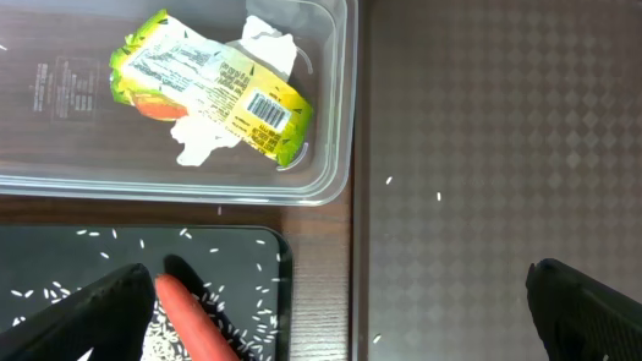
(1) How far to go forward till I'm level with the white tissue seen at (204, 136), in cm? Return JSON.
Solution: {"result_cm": 19.0}
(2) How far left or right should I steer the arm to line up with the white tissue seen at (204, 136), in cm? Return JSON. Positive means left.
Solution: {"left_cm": 9.9}
